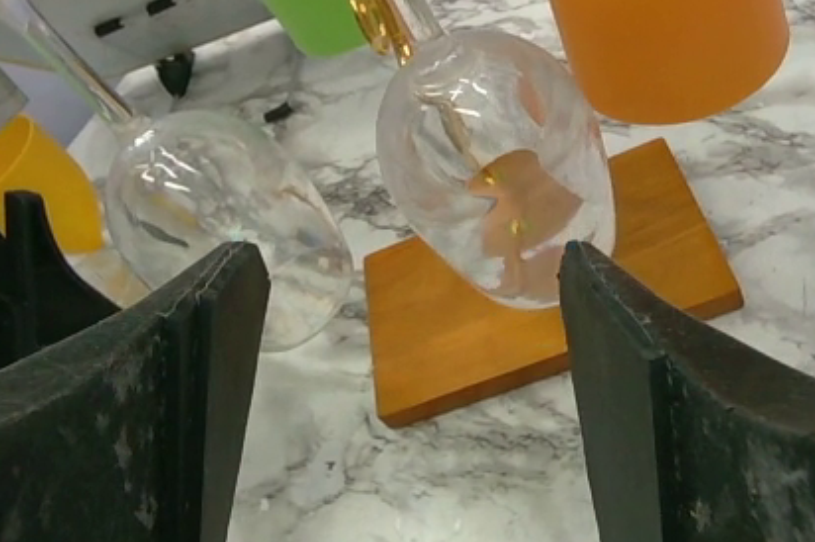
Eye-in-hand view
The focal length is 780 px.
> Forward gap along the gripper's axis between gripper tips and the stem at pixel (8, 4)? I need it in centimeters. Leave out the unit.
8.5
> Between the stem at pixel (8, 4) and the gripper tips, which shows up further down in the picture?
the gripper tips
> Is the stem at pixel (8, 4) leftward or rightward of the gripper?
left
